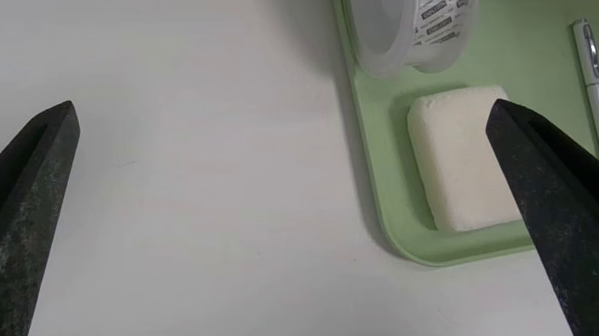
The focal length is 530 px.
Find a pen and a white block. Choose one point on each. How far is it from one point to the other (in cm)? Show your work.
Pen: pixel (583, 33), depth ≈ 36.7 cm
White block: pixel (466, 189), depth ≈ 31.4 cm
Gap across the image ≈ 14.7 cm
Depth gap = 36.7 - 31.4 = 5.3 cm
Total distance = sqrt(gap across the image^2 + depth gap^2) = sqrt(14.7^2 + 5.3^2) = 15.6 cm
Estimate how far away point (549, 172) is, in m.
0.10
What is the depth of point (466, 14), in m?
0.27
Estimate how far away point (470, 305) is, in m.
0.33
